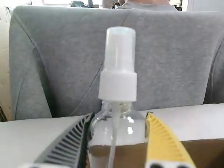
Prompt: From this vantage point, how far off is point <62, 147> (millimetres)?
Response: That's 85 mm.

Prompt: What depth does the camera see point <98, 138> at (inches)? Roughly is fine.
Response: The camera is 4 in from point <98, 138>.

